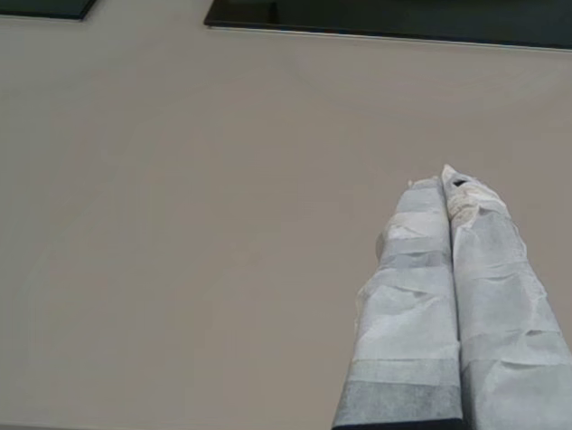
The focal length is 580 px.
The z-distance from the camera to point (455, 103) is 0.327 m.
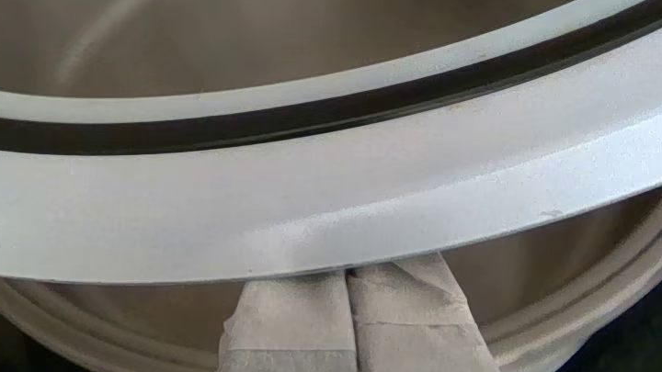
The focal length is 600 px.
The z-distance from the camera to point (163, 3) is 0.355 m.
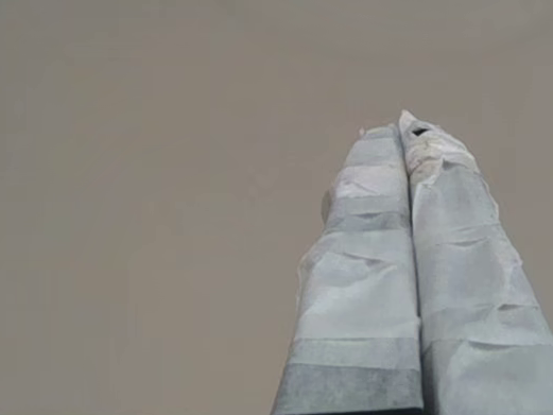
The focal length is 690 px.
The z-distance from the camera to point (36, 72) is 0.330 m.
